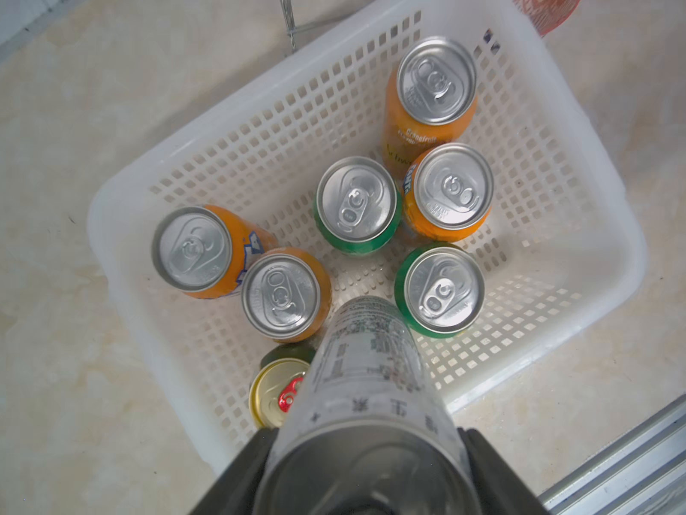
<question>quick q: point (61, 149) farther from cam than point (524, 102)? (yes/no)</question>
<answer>yes</answer>
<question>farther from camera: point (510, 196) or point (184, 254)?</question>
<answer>point (510, 196)</answer>
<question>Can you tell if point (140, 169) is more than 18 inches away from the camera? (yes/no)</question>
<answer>no</answer>
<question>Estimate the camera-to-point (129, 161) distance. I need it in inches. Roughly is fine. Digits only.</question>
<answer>13</answer>
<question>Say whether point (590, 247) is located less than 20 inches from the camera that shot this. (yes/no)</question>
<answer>yes</answer>
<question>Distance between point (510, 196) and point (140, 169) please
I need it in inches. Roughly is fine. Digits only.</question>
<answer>12</answer>
